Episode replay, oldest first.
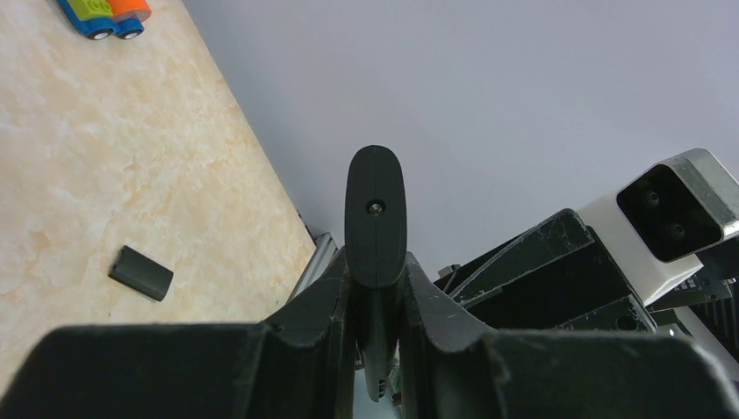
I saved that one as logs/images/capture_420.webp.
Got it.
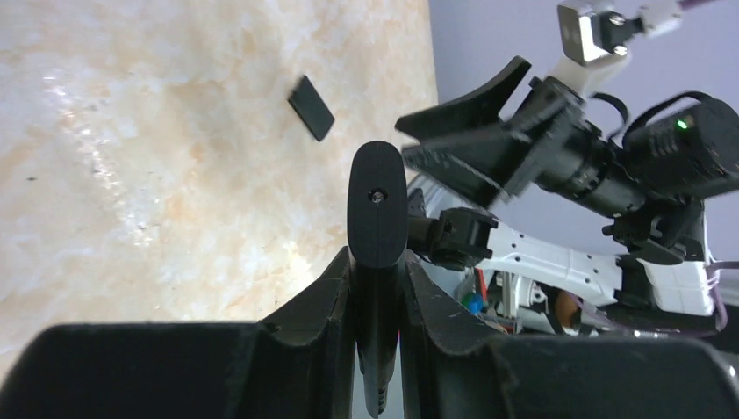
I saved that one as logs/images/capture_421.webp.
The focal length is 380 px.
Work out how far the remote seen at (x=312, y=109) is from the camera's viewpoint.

41.7 cm.

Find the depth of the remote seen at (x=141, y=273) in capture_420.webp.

41.4 cm.

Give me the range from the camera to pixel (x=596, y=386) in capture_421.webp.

3.2 cm.

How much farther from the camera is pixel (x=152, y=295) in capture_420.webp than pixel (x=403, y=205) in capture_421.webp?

32.4 cm.

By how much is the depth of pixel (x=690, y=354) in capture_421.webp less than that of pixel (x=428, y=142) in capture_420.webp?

71.3 cm.

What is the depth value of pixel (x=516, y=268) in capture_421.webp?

52.2 cm.

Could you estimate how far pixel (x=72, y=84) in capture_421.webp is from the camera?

23.5 cm.

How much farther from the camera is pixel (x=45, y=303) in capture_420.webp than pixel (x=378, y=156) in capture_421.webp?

23.2 cm.

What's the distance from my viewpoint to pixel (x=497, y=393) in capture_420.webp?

3.5 cm.

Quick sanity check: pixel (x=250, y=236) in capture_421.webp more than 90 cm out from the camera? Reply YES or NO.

NO.

